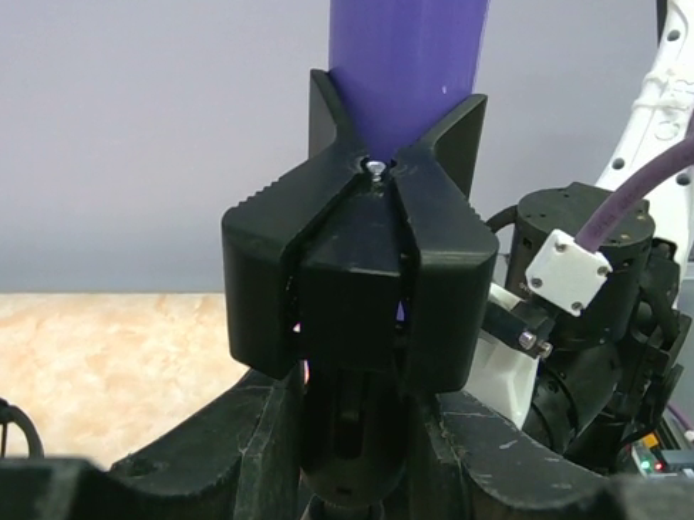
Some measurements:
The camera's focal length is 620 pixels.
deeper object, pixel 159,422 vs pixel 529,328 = pixel 159,422
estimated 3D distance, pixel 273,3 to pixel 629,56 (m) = 0.377
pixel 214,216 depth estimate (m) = 0.751
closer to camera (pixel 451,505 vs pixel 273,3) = pixel 451,505
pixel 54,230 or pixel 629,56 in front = pixel 629,56
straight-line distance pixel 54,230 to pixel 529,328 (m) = 0.714
